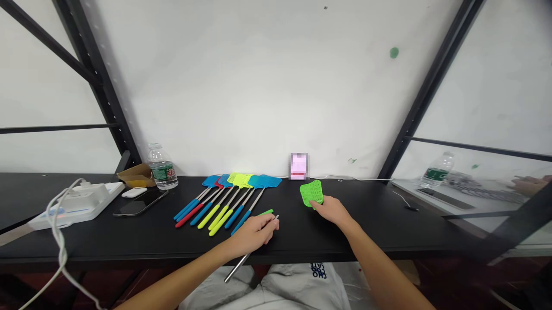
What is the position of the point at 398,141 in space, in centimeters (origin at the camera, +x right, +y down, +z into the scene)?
(53.9, -8.5, 61.8)

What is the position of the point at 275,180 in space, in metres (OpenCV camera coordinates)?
(-0.014, 0.150, 0.625)

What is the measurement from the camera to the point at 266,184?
0.577 meters

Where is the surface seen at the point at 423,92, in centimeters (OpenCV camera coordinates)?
(53.5, -31.0, 50.7)

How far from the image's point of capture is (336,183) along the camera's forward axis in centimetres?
67.7

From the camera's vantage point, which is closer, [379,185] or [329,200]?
[329,200]

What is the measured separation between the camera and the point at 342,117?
58.6cm

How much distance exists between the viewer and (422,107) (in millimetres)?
533

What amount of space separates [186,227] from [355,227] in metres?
0.416

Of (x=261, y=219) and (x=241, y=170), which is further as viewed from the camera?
(x=241, y=170)

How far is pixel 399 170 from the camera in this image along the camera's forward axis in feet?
2.669

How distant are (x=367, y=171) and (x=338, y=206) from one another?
0.438 metres

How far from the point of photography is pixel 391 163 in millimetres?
663

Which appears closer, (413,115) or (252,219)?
(252,219)

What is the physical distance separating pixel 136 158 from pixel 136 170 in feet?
0.319

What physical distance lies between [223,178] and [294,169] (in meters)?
0.328

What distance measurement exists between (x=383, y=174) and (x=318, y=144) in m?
0.399

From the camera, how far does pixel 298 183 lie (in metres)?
0.642

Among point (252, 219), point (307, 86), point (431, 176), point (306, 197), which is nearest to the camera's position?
point (252, 219)

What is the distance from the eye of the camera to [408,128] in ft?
1.916

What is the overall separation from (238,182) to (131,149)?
467mm

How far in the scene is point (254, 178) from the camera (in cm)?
61.4

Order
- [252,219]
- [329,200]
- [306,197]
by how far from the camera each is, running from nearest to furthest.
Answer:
1. [252,219]
2. [329,200]
3. [306,197]
